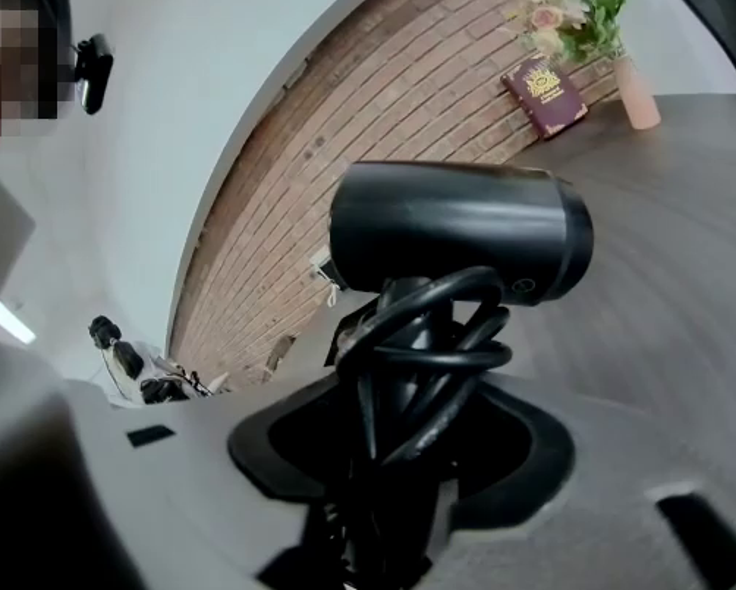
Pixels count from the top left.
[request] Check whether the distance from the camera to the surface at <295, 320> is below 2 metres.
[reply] Yes.
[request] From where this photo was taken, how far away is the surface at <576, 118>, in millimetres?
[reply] 306 millimetres.
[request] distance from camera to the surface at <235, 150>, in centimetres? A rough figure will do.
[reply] 69 centimetres.
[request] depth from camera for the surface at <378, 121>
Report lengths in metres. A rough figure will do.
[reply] 0.56 metres.
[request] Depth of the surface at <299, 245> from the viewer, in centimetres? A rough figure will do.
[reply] 96 centimetres.
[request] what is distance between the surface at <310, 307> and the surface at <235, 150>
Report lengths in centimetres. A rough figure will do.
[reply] 81 centimetres.
